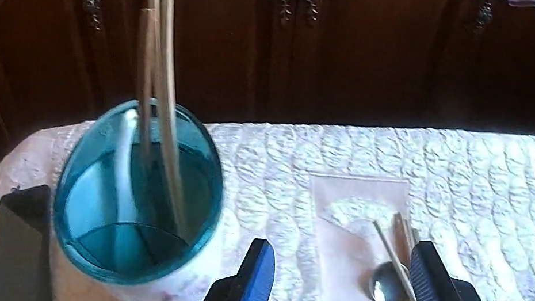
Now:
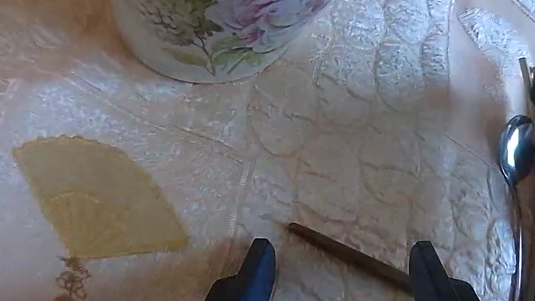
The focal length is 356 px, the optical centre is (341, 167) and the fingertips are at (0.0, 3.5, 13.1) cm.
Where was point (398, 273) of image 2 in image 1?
out of view
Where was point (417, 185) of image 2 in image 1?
out of view
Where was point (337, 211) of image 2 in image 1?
out of view
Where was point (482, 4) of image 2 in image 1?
[334, 196]
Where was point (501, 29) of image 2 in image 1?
[357, 204]
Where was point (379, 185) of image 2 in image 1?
out of view
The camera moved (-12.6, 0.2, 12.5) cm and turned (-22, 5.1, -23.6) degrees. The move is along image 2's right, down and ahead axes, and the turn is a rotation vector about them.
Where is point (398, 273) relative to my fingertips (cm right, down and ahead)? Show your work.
Same point in image 1: out of view, so can't triangulate
Depth by eye ≈ 16.0 cm
Right of the camera ≈ 2.7 cm
Down from the camera ≈ 5.0 cm
From the fingertips = (right, down, depth) − fingertips = (2.7, 5.0, 16.0) − (0.0, 3.5, 13.1) = (2.7, 1.5, 2.9) cm
Between the fingers? no
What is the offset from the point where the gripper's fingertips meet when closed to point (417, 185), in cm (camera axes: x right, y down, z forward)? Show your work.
Same point in image 1: out of view, so can't triangulate
Depth by eye ≈ 17.8 cm
Right of the camera = (x − centre x) × depth ÷ focal length = (417 − 341) × 17.8 ÷ 356 = 3.8 cm
Down from the camera = (y − centre y) × depth ÷ focal length = (185 − 167) × 17.8 ÷ 356 = 0.9 cm
From the fingertips = (right, down, depth) − fingertips = (3.8, 0.9, 17.8) − (0.0, 3.5, 13.1) = (3.8, -2.6, 4.7) cm
Between the fingers? no
